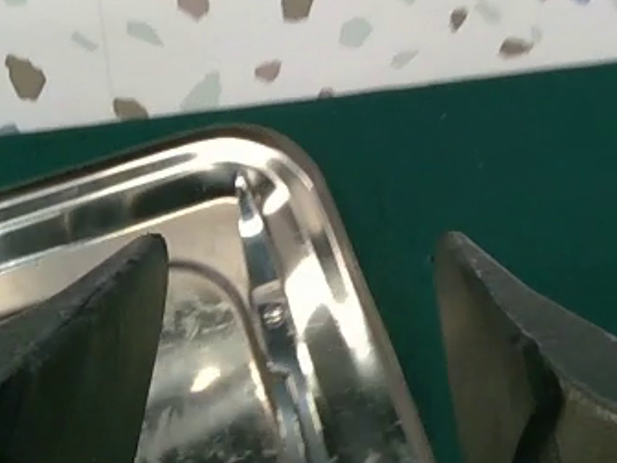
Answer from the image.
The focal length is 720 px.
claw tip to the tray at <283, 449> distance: 10.0 centimeters
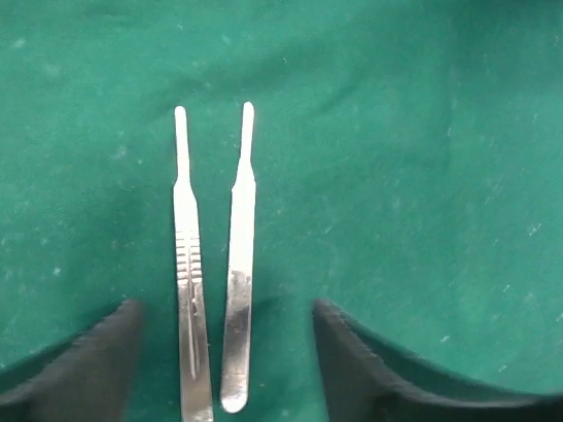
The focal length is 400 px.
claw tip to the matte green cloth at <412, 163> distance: 10.8 centimeters
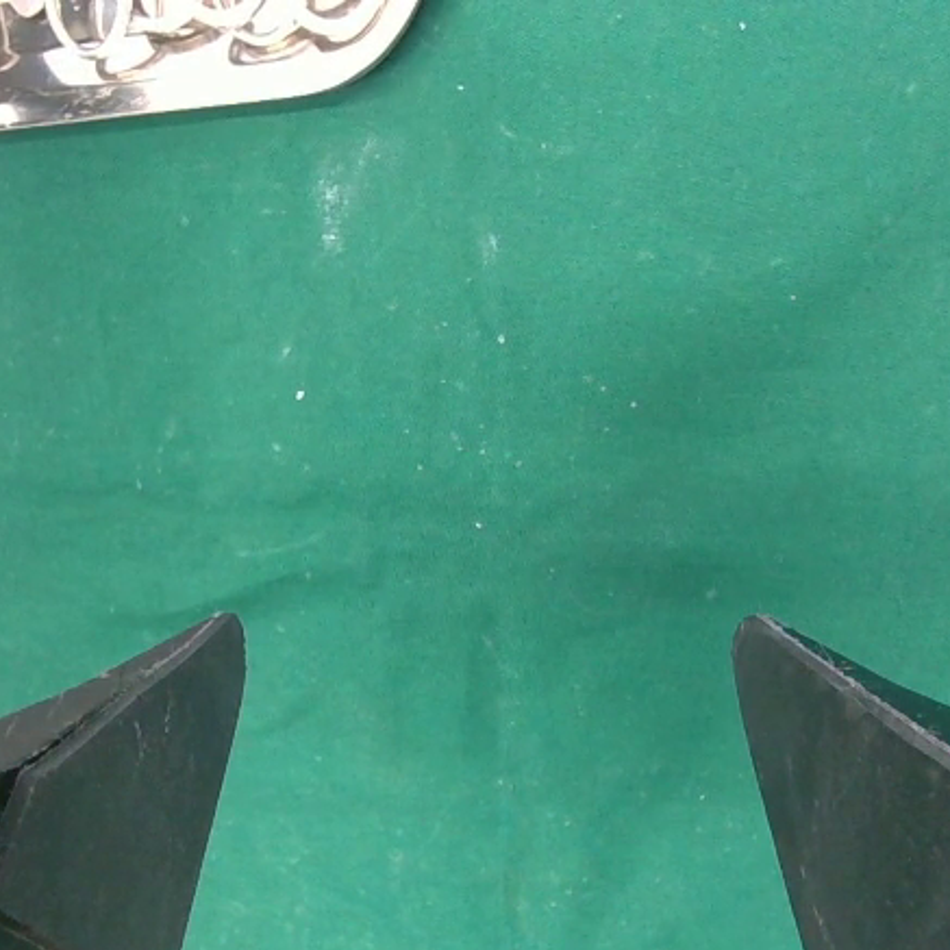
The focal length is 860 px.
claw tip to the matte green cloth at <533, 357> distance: 9.1 centimeters
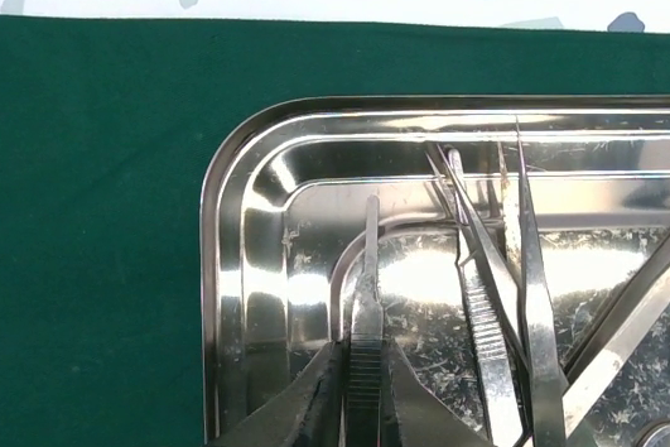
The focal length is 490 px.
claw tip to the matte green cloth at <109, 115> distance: 10.8 centimeters
